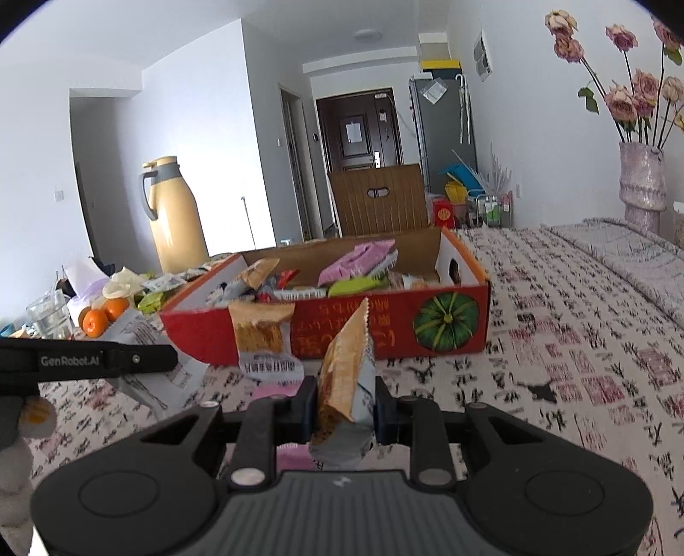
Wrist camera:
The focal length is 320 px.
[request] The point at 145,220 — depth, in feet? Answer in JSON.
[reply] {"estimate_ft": 10.0}
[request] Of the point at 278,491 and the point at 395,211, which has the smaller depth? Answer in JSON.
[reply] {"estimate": "point at 278,491"}
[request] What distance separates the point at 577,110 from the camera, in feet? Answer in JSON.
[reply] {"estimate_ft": 2.5}
